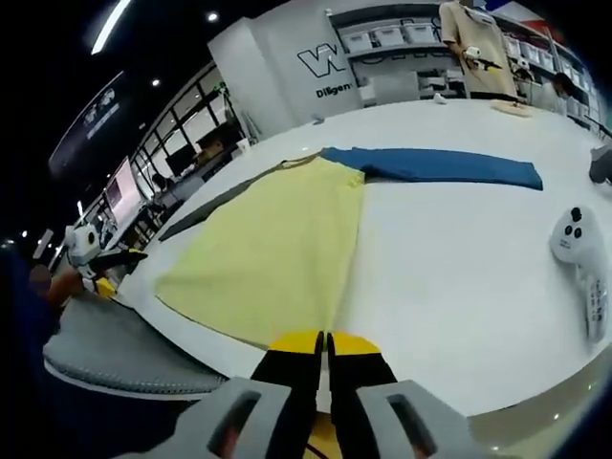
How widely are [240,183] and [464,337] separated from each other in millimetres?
614

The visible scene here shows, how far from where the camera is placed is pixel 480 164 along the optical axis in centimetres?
22.7

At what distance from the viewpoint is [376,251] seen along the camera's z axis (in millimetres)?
191

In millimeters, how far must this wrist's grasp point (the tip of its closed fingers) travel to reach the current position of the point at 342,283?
52

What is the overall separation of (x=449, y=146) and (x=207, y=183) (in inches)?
38.75

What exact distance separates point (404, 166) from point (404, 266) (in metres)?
0.191

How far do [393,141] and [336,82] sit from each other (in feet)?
8.096

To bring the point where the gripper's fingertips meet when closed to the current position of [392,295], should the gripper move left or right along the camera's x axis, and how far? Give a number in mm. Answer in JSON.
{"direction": "right", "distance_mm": 49}

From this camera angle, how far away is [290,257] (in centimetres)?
22.4

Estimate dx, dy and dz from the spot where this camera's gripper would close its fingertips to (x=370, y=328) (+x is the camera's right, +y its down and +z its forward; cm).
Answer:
(2.8, 1.1, 0.9)

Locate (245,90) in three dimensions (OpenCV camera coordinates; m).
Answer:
(-0.981, -2.034, 2.062)

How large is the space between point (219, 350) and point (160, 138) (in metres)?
5.682

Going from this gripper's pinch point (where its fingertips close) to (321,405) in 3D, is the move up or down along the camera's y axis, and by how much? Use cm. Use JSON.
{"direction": "down", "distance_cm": 5.8}

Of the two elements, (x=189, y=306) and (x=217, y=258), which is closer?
(x=189, y=306)

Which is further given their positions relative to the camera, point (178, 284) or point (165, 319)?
point (178, 284)

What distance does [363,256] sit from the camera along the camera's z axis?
191 millimetres

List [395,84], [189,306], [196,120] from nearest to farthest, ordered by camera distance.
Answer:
1. [189,306]
2. [395,84]
3. [196,120]

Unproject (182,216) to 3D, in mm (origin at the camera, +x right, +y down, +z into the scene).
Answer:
(-493, -85, 614)

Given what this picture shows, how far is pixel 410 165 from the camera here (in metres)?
0.281

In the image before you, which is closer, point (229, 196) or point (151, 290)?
point (151, 290)

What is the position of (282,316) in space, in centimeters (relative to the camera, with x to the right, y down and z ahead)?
(-3.1, 6.9, 17.1)

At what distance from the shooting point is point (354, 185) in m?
0.293

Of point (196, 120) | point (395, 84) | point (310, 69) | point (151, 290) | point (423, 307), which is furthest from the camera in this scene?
point (196, 120)

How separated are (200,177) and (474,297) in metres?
2.551

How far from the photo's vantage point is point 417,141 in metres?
0.364

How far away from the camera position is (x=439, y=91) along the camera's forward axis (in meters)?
1.348

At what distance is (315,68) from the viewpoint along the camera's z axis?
6.371ft
